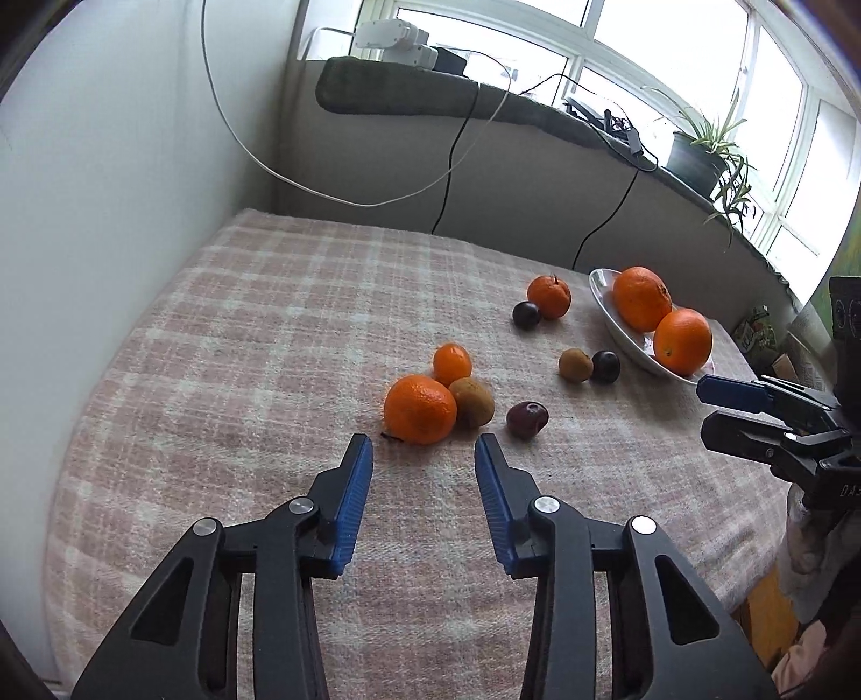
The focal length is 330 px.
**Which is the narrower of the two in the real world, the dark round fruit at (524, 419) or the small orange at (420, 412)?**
the dark round fruit

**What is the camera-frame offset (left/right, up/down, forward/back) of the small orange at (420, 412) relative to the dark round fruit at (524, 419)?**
left: 6 cm / up: 1 cm / back: 3 cm

